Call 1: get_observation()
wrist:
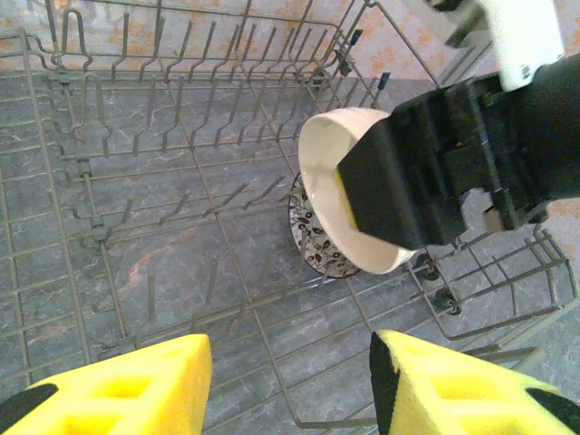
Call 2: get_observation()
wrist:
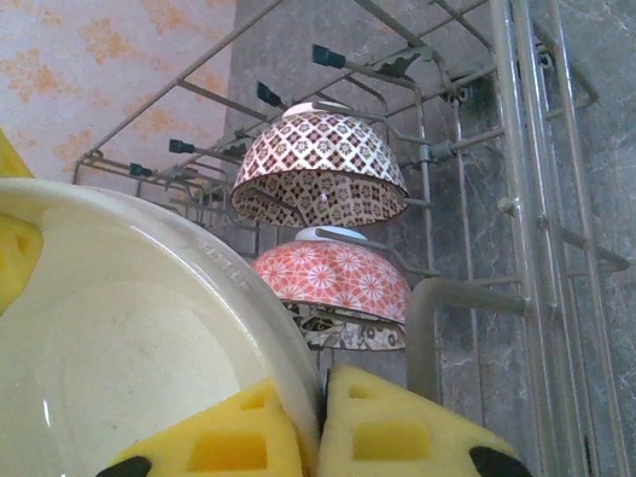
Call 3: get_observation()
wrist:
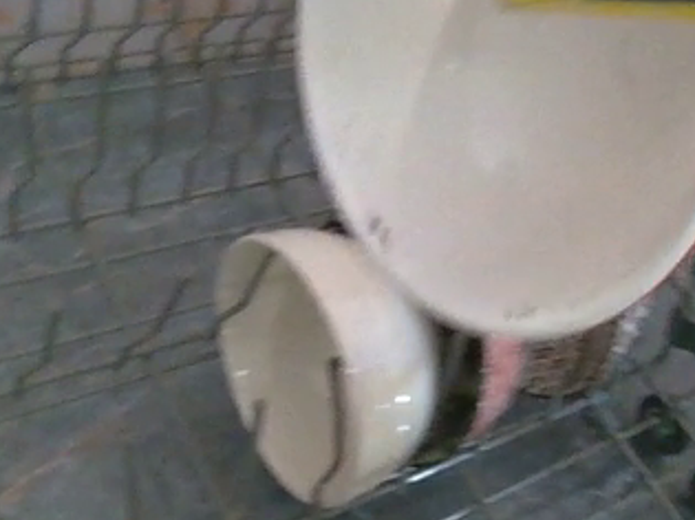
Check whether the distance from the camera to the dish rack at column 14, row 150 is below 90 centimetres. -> yes
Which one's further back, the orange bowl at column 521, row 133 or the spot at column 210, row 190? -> the spot at column 210, row 190
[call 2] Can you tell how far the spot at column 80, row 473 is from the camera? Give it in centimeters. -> 13.1 centimetres
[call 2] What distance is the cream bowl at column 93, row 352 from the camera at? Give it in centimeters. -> 12.5 centimetres
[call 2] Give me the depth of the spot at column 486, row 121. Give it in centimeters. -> 32.6 centimetres
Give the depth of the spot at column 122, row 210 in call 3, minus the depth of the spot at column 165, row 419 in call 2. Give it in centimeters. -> 36.7 centimetres
